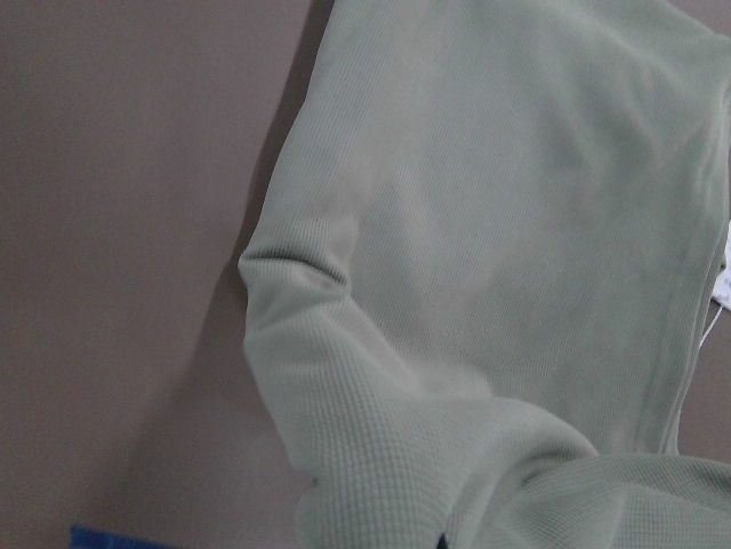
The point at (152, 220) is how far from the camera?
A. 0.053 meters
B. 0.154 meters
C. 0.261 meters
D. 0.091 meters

C.

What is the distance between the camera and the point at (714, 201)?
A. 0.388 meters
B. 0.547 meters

A.

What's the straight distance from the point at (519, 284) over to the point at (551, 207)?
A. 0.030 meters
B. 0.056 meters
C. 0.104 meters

B.

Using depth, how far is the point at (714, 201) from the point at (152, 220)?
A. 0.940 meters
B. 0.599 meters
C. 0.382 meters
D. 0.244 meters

C.

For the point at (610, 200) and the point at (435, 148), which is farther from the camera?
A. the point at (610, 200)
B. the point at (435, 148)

A.

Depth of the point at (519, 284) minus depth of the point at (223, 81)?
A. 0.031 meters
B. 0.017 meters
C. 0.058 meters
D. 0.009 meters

C.

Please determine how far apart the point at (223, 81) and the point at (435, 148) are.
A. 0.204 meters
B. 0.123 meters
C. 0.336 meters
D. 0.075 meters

B.

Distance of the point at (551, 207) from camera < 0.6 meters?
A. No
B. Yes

B.

